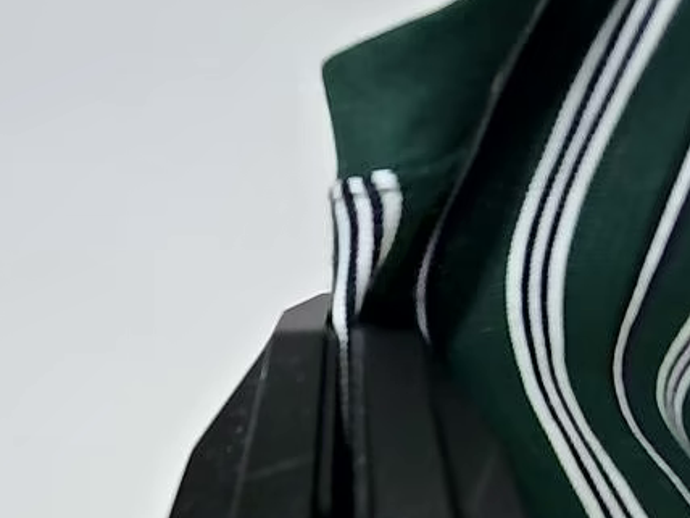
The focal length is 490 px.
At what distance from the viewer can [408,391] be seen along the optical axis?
0.064 m

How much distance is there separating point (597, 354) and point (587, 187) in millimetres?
33

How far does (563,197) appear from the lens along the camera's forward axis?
0.088 meters

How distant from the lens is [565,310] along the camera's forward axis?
0.093m

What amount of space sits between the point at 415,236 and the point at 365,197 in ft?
0.043

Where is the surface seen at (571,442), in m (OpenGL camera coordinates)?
(0.043, -0.035, -0.094)

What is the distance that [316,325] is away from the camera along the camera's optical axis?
0.250 feet

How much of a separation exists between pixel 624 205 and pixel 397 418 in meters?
0.062

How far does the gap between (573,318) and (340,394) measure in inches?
2.01

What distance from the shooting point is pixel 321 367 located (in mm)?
69

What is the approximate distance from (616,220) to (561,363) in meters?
0.029

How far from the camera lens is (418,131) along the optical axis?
73mm

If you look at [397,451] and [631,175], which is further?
[631,175]

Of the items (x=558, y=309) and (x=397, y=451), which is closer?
(x=397, y=451)

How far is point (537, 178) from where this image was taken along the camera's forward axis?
0.086 meters

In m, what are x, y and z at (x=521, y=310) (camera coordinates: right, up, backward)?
(0.032, -0.009, -0.091)

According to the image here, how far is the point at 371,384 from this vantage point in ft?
0.212

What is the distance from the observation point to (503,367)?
9.0 centimetres

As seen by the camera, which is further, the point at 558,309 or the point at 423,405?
the point at 558,309

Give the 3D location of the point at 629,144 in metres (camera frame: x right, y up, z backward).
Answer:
(0.051, 0.021, -0.090)

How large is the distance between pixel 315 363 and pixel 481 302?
0.117 feet
